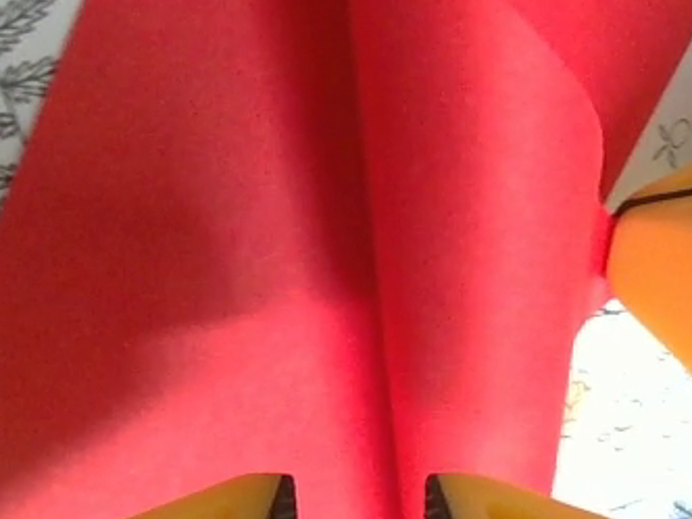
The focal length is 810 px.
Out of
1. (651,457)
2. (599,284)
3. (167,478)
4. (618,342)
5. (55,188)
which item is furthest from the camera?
(651,457)

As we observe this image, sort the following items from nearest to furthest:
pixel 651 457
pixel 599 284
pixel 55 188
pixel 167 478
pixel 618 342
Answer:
pixel 55 188 → pixel 167 478 → pixel 599 284 → pixel 618 342 → pixel 651 457

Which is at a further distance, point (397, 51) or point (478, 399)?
point (478, 399)

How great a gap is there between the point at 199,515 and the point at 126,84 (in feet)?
0.15

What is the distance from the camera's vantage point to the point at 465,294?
111 millimetres

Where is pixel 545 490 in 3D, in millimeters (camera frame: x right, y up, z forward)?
(35, -40, 144)

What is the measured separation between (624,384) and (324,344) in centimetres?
8.3

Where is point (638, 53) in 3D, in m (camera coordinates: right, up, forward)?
(0.049, 0.035, 0.133)

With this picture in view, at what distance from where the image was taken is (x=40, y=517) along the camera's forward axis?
4.14 inches

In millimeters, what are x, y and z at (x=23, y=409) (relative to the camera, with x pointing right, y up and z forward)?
(-38, -18, 98)

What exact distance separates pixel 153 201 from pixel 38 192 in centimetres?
1.3

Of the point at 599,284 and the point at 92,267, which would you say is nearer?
the point at 92,267

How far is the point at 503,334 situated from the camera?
0.12 m

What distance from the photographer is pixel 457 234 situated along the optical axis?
0.11 m

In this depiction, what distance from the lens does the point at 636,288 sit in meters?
0.13

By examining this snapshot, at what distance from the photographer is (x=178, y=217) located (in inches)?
3.87

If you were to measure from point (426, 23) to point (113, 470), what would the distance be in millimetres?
70

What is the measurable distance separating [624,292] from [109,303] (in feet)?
0.26

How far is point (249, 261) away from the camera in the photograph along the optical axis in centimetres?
10.6

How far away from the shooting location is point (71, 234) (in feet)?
0.30

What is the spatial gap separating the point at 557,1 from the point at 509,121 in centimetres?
3.1

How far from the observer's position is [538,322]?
0.12 metres

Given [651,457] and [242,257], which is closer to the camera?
[242,257]
